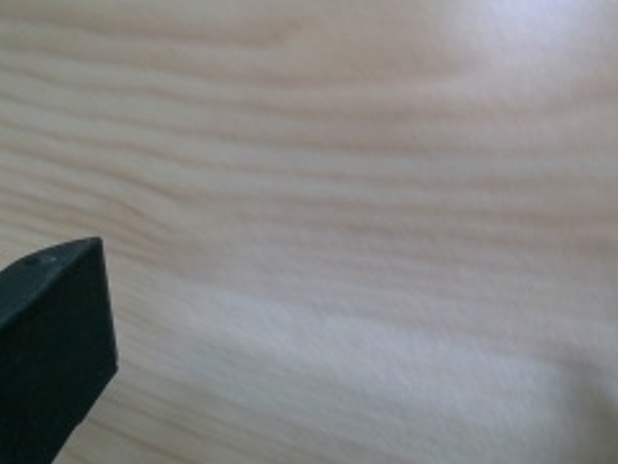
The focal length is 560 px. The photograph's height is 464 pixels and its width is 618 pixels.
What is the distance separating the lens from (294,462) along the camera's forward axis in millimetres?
104

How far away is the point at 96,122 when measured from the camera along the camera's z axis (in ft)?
0.489

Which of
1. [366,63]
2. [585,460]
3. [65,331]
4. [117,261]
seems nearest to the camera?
[65,331]

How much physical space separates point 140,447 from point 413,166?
0.278 ft

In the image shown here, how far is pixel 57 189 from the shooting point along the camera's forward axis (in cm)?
13.9

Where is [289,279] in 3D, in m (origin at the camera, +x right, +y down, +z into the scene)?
(-0.004, 0.010, 0.122)

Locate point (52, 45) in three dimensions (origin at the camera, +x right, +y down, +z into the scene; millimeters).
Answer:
(-75, -55, 166)

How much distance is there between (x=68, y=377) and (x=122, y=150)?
3.15 inches

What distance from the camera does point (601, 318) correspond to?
4.43 inches

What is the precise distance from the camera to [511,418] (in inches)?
4.12

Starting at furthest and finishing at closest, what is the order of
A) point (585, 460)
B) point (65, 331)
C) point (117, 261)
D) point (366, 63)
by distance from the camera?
point (366, 63)
point (117, 261)
point (585, 460)
point (65, 331)

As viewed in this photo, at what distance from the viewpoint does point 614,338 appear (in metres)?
0.110

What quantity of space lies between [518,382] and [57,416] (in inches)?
3.19

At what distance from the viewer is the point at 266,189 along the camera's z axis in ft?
0.442

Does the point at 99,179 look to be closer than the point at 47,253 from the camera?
No

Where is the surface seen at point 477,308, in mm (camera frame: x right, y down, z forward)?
(35, 16, 116)

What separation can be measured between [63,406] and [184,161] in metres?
0.077

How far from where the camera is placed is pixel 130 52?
16.1 cm

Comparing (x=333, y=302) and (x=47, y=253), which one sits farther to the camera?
(x=333, y=302)

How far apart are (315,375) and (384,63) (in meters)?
0.087

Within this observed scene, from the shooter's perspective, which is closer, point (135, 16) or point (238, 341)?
point (238, 341)

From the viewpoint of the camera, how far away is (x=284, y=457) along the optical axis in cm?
10.5
